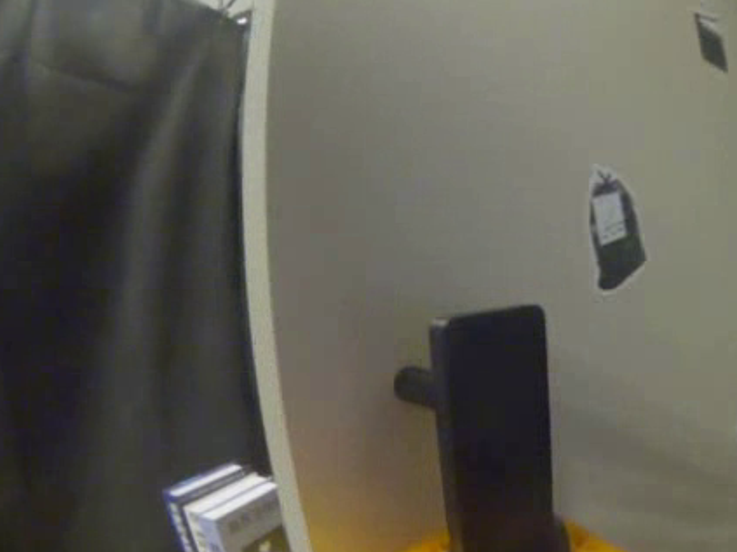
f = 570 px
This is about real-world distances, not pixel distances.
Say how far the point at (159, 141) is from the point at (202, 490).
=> As the crow flies, the point at (159, 141) to the point at (202, 490) is 73.4 cm.
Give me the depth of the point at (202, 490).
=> From the lens, the point at (202, 490) is about 73.3 cm away.
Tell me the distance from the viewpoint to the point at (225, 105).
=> The distance between the lens and the point at (225, 105) is 121.5 cm.
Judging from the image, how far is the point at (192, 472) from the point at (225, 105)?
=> A straight line from the point at (192, 472) to the point at (225, 105) would be 87.5 cm long.
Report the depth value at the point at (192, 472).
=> The distance between the lens and the point at (192, 472) is 100.7 cm.
